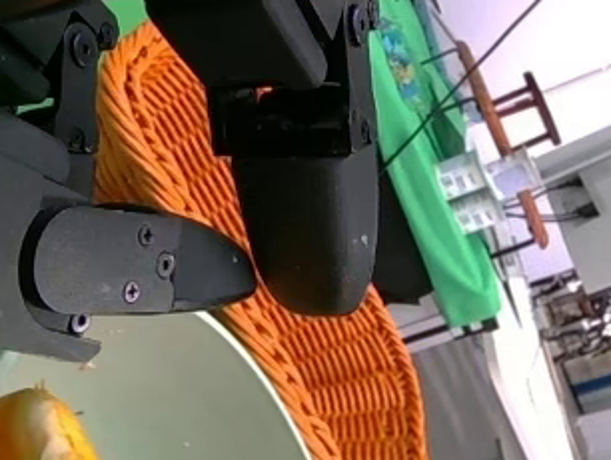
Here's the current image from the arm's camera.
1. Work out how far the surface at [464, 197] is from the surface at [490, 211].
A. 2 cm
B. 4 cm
B
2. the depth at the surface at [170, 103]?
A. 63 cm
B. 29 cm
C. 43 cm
C
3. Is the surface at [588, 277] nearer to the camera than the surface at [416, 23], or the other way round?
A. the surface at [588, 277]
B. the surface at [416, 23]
A
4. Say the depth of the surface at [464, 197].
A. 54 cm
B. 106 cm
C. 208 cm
B
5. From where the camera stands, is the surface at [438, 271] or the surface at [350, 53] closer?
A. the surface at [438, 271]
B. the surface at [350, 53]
B
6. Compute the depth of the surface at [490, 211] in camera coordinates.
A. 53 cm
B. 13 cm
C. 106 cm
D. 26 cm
C
